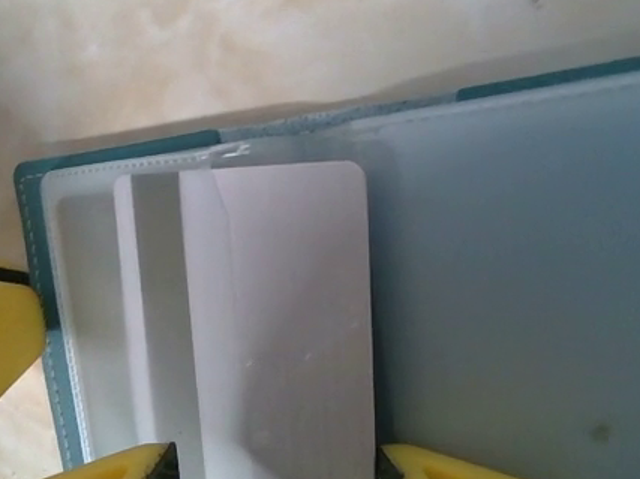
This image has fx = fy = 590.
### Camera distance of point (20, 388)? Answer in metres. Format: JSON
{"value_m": 0.156}

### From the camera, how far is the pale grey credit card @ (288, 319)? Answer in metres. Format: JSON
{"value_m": 0.097}

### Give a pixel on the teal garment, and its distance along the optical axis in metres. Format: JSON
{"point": null, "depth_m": null}

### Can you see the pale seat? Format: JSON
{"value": false}

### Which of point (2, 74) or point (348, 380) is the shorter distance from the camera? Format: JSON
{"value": "point (348, 380)"}

